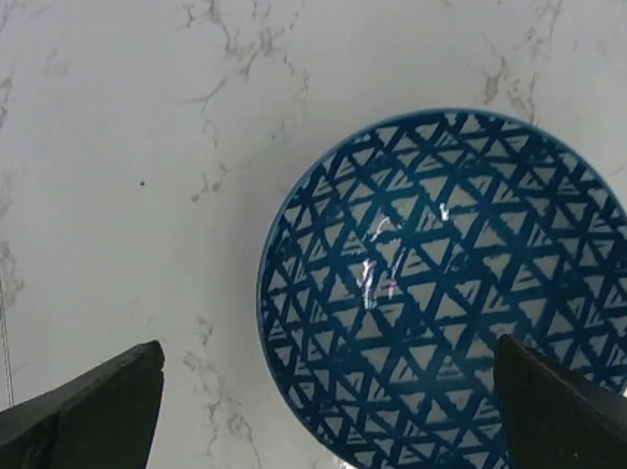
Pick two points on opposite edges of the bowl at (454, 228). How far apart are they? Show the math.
Actual span ≈ 11.7 cm
Opposite edges: (297, 418), (595, 171)
Span in the image = √((595 − 297)² + (418 − 171)²) = 387 px
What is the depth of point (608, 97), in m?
0.23
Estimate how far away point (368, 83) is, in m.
0.23
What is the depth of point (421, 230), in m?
0.22
